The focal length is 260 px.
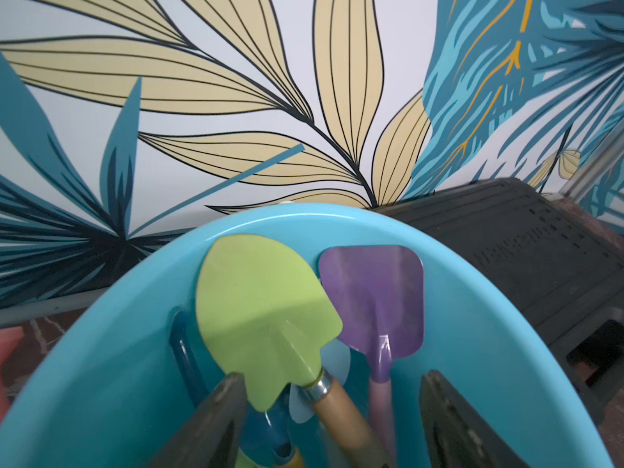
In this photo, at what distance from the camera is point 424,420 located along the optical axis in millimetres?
89

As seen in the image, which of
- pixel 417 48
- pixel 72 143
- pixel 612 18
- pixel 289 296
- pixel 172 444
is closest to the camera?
pixel 172 444

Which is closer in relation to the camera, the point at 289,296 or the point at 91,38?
the point at 289,296

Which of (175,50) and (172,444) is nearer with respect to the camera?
(172,444)

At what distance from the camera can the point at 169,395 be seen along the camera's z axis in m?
0.153

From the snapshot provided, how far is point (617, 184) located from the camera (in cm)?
52.0

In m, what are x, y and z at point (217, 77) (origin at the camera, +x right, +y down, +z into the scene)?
(-0.081, -0.128, 0.236)

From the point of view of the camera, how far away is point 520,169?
0.483 m

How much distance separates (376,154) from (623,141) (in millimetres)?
578

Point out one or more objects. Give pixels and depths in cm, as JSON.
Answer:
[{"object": "pale blue blade", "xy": [339, 360], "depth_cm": 21.1}, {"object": "lime trowel", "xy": [257, 316], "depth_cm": 14.7}, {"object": "purple scoop", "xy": [375, 292], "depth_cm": 18.5}]

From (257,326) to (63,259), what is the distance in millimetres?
285

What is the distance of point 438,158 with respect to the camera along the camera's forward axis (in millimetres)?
392

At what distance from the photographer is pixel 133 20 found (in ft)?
0.648

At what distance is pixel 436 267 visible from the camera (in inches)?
6.14

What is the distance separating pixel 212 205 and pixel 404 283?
0.782 feet

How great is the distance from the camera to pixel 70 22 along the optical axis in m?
0.190

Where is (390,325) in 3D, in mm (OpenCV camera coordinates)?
(59, 63, 190)

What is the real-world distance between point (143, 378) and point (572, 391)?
199mm
